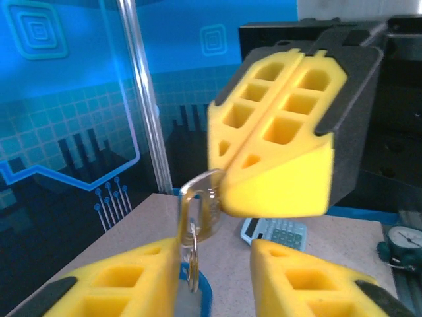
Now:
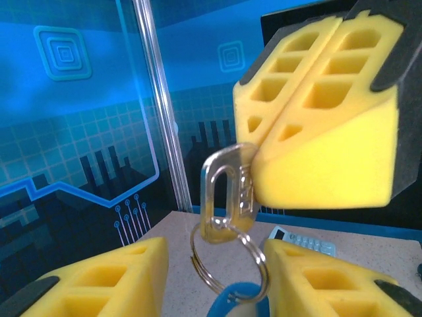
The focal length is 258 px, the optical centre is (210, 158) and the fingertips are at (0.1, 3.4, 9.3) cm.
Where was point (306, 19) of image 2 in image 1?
[278, 41]
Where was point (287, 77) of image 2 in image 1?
[254, 106]
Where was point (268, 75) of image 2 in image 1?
[239, 100]
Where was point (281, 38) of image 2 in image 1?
[253, 62]
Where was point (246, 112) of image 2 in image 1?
[218, 135]
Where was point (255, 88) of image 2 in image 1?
[227, 112]
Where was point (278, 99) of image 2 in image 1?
[245, 127]
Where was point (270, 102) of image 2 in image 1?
[238, 129]
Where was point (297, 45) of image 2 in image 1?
[265, 72]
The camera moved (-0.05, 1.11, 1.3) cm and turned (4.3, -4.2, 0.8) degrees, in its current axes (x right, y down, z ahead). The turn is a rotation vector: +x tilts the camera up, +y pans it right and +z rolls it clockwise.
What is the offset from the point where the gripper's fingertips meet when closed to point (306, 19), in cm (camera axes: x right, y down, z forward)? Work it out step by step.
In image 1: (278, 41)
Lens distortion: small
Corrected for the turn = (278, 41) rotated by (-4.3, 4.2, -0.8) degrees = (295, 60)
Disparity in y = 60 − 19 = 41 px
Pixels from centre = 60 − 158 = -98 px
Depth = (focal length × move down − pixels from centre × move ahead) / disparity = (258 × 1.11 − (-98) × 1.3) / 41 = (286.38 − (-127.4)) / 41 = 413.78 / 41 = 10.1 cm
Right of the camera = (x − centre x) × depth / focal length = (306 − 210) × 10.1 / 258 = 3.8 cm
Down from the camera = (y − centre y) × depth / focal length = (19 − 158) × 10.1 / 258 = -5.4 cm
From the fingertips = (right, down, depth) − fingertips = (3.8, -5.4, 10.1) − (0.1, 3.4, 9.3) = (3.7, -8.8, 0.8) cm
Between the fingers? no
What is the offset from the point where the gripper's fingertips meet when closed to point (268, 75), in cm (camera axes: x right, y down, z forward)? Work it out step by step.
In image 1: (239, 100)
Lens distortion: small
Corrected for the turn = (239, 100) rotated by (-4.3, 4.2, -0.8) degrees = (257, 119)
Disparity in y = 119 − 75 = 44 px
Pixels from centre = 119 − 158 = -39 px
Depth = (focal length × move down − pixels from centre × move ahead) / disparity = (258 × 1.11 − (-39) × 1.3) / 44 = (286.38 − (-50.7)) / 44 = 337.08 / 44 = 7.7 cm
Right of the camera = (x − centre x) × depth / focal length = (268 − 210) × 7.7 / 258 = 1.7 cm
Down from the camera = (y − centre y) × depth / focal length = (75 − 158) × 7.7 / 258 = -2.5 cm
From the fingertips = (right, down, depth) − fingertips = (1.7, -2.5, 7.7) − (0.1, 3.4, 9.3) = (1.6, -5.9, -1.6) cm
Between the fingers? no
